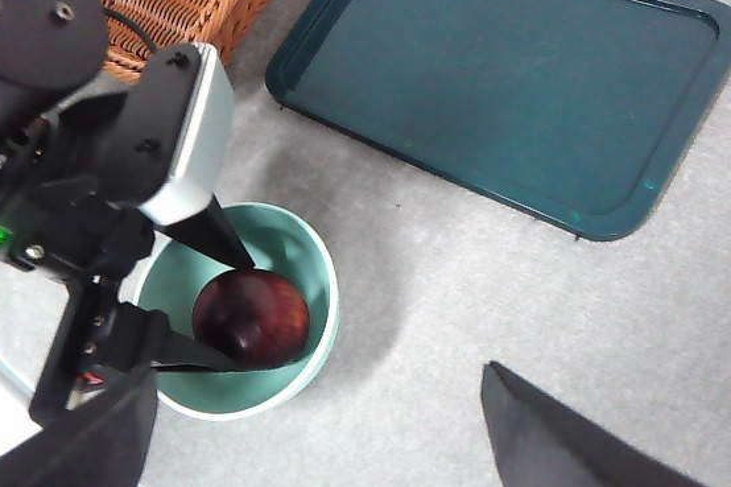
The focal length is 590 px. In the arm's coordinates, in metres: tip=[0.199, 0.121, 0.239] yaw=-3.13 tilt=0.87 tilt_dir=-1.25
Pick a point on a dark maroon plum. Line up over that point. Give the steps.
Dark maroon plum: pixel (248, 314)
Spot straight below the gripper: (458, 469)
Gap right in the picture ≈ -0.092 m
Gap up in the picture ≈ 0.071 m
Picture right, in the arm's axes = (cos(yaw), sin(yaw)) = (cos(-3.13), sin(-3.13)) = (-1.000, -0.012)
Picture up, in the arm's axes = (-sin(yaw), cos(yaw)) = (0.012, -1.000)
Move = gap right × picture right + gap up × picture up = -0.092 × (-1.000, -0.012) + 0.071 × (0.012, -1.000) = (0.093, -0.070) m
Target = tip + move = (0.199, 0.121) + (0.093, -0.070) = (0.292, 0.051) m
Length of the move = √(0.093² + (-0.070)²) = 0.116 m
Lined up before the move (within 0.02 m)? 0.116 ≥ 0.02, so no
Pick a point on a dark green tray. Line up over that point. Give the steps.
Dark green tray: pixel (548, 86)
Spot straight below the gripper: (458, 469)
Gap right in the picture ≈ 0.076 m
Gap up in the picture ≈ 0.218 m
Picture right, in the arm's axes = (cos(yaw), sin(yaw)) = (cos(-3.13), sin(-3.13)) = (-1.000, -0.012)
Picture up, in the arm's axes = (-sin(yaw), cos(yaw)) = (0.012, -1.000)
Move = gap right × picture right + gap up × picture up = 0.076 × (-1.000, -0.012) + 0.218 × (0.012, -1.000) = (-0.073, -0.219) m
Target = tip + move = (0.199, 0.121) + (-0.073, -0.219) = (0.126, -0.098) m
Length of the move = √((-0.073)² + (-0.219)²) = 0.231 m
Lined up before the move (within 0.02 m)? 0.231 ≥ 0.02, so no
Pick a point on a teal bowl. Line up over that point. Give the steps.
Teal bowl: pixel (284, 244)
Spot straight below the gripper: (458, 469)
Gap right in the picture ≈ -0.086 m
Gap up in the picture ≈ 0.123 m
Picture right, in the arm's axes = (cos(yaw), sin(yaw)) = (cos(-3.13), sin(-3.13)) = (-1.000, -0.012)
Picture up, in the arm's axes = (-sin(yaw), cos(yaw)) = (0.012, -1.000)
Move = gap right × picture right + gap up × picture up = -0.086 × (-1.000, -0.012) + 0.123 × (0.012, -1.000) = (0.087, -0.122) m
Target = tip + move = (0.199, 0.121) + (0.087, -0.122) = (0.286, -0.001) m
Length of the move = √(0.087² + (-0.122)²) = 0.150 m
Lined up before the move (within 0.02 m)? 0.150 ≥ 0.02, so no
